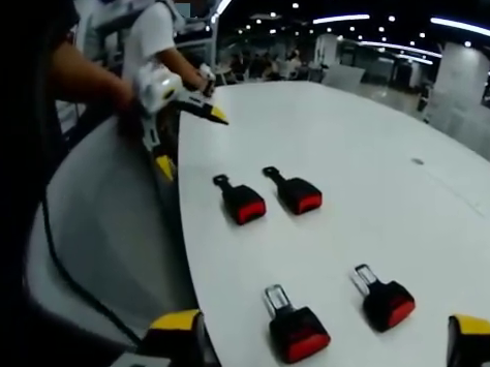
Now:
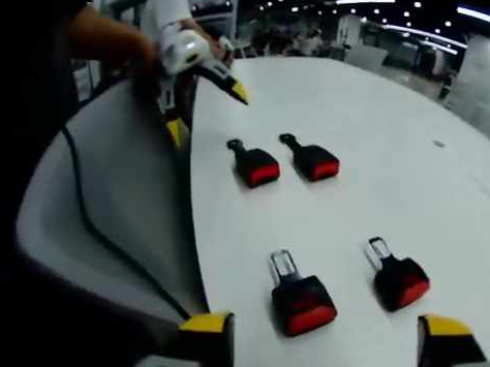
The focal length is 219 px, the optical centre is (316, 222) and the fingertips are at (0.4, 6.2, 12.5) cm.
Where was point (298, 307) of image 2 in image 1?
[294, 337]
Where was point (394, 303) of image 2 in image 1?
[383, 324]
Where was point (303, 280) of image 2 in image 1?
[296, 312]
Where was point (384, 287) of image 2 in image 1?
[372, 311]
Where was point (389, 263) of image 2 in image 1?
[375, 287]
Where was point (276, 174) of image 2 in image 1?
[262, 210]
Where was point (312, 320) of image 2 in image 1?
[308, 347]
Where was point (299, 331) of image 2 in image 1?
[297, 358]
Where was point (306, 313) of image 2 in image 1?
[302, 341]
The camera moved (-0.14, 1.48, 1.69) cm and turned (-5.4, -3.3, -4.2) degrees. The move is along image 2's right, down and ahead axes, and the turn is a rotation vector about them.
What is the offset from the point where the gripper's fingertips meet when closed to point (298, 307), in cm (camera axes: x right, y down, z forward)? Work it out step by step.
Match in image 1: (294, 337)
Lens distortion: too large to triangulate
Estimated depth: about 17.3 cm
Right of the camera: about -1.5 cm
Down from the camera: about 7.2 cm
Offset = (right, down, depth) - fingertips = (-1.5, 7.2, 17.3) - (0.4, 6.2, 12.5) = (-1.9, 1.0, 4.8) cm
If I closed now, would that point be between the fingertips? no
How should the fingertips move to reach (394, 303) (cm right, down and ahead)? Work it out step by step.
Match in image 1: (383, 324)
Lens distortion: too large to triangulate
Estimated depth: about 19.7 cm
Right of the camera: about 7.7 cm
Down from the camera: about 8.1 cm
Offset = (right, down, depth) - fingertips = (7.7, 8.1, 19.7) - (0.4, 6.2, 12.5) = (7.3, 1.9, 7.2) cm
If I closed now, would that point be between the fingertips? no
